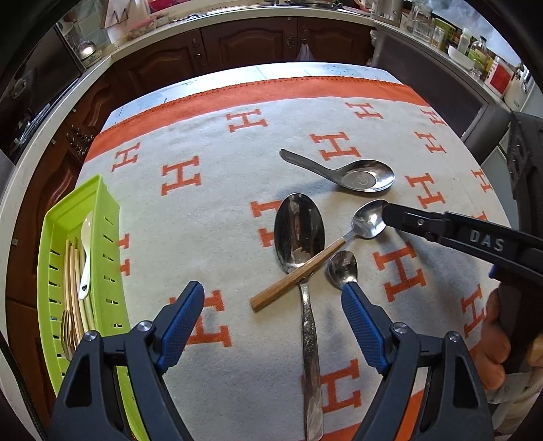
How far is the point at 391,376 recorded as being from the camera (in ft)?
0.155

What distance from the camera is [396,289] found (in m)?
0.148

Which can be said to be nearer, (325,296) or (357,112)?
(325,296)

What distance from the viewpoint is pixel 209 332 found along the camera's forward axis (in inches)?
5.54

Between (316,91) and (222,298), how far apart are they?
313 millimetres

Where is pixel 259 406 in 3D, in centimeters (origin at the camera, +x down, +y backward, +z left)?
(13.3, -11.5, 0.8)

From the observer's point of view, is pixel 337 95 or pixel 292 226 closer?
pixel 292 226

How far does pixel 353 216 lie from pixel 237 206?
0.104m

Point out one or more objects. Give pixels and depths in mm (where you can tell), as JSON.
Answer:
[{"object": "green tray", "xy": [85, 200]}, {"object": "white spoon", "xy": [86, 251]}, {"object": "small spoon", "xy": [343, 267], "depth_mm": 149}, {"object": "wooden-handled spoon", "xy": [368, 221], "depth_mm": 166}, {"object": "long spoon", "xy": [300, 233], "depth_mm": 152}, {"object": "orange-lettered cloth", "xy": [210, 217], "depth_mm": 181}]

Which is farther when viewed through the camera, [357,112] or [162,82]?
[162,82]

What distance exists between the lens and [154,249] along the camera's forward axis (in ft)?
0.558

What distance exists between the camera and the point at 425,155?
0.212 metres

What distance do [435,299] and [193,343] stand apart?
0.215 metres

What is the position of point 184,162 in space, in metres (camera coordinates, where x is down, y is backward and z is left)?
(-0.075, -0.211, 0.096)

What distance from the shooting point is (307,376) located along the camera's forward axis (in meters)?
0.123

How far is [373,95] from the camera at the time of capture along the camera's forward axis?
0.890ft

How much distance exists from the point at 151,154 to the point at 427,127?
1.390 ft

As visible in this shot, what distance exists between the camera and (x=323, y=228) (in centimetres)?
15.8
